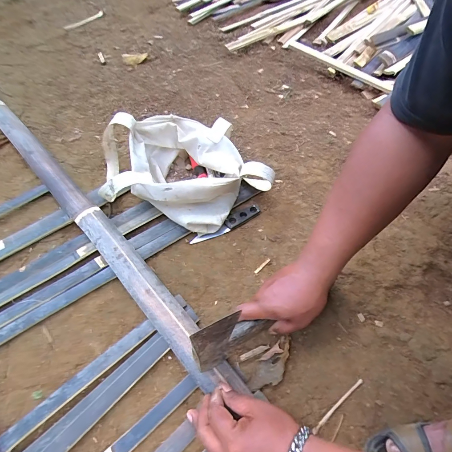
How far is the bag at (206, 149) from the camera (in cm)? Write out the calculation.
Edges: (106, 172), (275, 173)
Physical size across the line of sight ≈ 33.3 cm
Size in pixels = √((275 − 106)² + (173 − 172)²) = 169 px
Focal length ≈ 290 px
Depth = focal length × physical size / size in pixels = 290 × 33.3 / 169 = 57.1 cm
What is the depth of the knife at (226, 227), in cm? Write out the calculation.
Edges: (194, 244), (256, 204)
Physical size across the line of sight ≈ 14.7 cm
Size in pixels = √((256 − 194)² + (244 − 204)²) = 74 px
Depth = focal length × physical size / size in pixels = 290 × 14.7 / 74 = 57.6 cm
